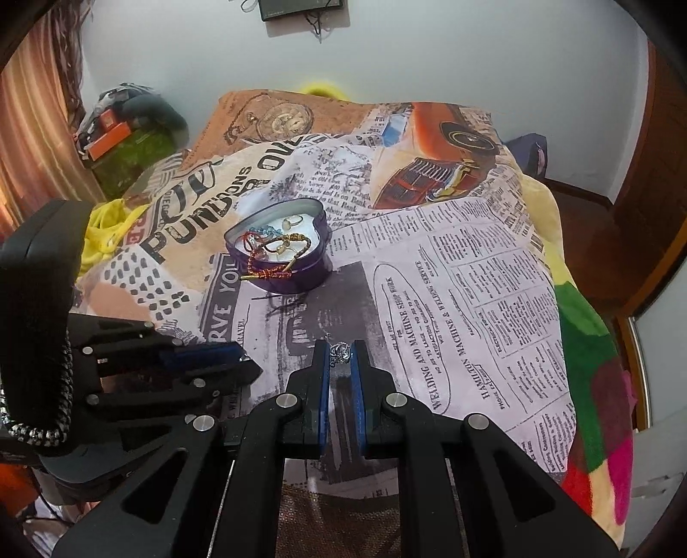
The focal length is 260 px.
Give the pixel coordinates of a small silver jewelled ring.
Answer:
[341,353]

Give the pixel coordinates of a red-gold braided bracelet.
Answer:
(266, 266)

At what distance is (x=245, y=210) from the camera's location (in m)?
0.287

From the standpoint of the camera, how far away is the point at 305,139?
0.355 m

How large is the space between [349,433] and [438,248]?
17.3 centimetres

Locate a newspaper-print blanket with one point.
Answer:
(472,279)

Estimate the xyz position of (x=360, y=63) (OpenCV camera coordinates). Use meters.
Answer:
(0.124, -1.082, 0.965)

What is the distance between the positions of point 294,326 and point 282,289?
0.132 feet

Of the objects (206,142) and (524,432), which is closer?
(524,432)

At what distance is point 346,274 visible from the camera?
227mm

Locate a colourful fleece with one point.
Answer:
(593,386)

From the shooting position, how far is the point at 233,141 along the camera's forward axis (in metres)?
0.503

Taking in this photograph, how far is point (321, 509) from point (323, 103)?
2.777 feet

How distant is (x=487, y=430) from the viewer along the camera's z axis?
5.8 centimetres

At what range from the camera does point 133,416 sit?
81 mm

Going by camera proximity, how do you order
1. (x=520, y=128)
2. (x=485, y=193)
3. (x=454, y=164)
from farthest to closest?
(x=520, y=128) → (x=454, y=164) → (x=485, y=193)

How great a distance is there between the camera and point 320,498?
0.102 metres

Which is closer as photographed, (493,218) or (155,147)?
(493,218)

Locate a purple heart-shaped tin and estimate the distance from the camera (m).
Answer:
[309,268], 0.207 m

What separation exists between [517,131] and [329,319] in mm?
1589

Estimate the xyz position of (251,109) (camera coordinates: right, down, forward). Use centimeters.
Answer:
(-20.6, -43.0, 52.9)

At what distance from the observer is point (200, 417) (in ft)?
0.216

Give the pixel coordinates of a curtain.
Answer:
[34,129]
